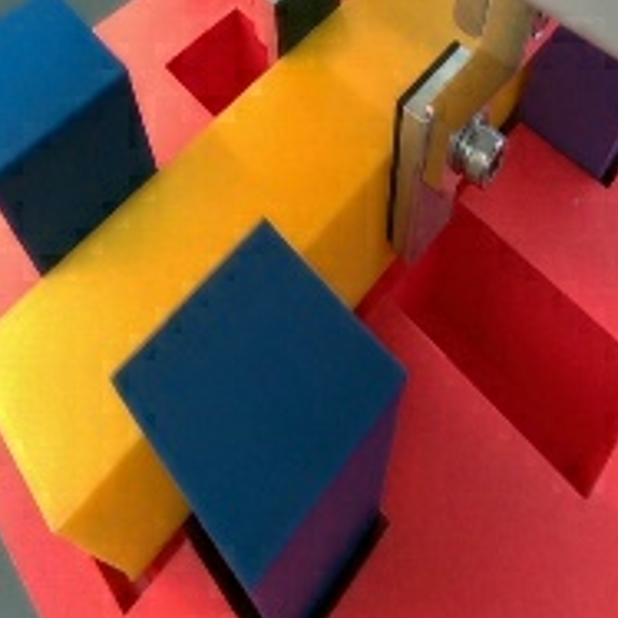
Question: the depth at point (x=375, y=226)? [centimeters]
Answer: 12.7

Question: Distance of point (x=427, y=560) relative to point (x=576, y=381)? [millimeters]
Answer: 70

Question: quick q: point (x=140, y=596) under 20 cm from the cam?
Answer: Yes

